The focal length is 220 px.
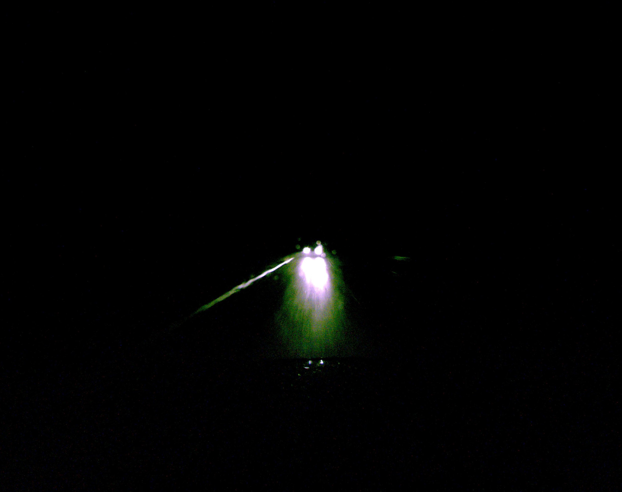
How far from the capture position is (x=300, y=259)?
23.5m

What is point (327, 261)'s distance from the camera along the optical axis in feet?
65.9

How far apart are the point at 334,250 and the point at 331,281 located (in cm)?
3142

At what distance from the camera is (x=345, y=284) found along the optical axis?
9.17 m

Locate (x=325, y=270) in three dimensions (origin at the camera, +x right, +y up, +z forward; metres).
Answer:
(0.83, -1.42, 13.83)

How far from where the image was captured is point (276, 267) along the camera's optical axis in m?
15.4

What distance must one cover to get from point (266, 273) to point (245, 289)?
13.1 ft

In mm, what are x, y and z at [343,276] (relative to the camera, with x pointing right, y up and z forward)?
(1604, -1461, 11381)

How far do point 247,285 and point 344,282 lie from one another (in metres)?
4.15

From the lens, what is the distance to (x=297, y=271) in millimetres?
13701

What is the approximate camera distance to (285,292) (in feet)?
25.5

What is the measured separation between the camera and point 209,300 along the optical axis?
6372 millimetres

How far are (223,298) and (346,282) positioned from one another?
16.5 feet

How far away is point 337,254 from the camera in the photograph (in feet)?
100

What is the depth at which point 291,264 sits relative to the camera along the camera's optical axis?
18454mm

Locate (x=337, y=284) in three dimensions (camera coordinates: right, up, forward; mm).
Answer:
(1056, -1515, 9216)
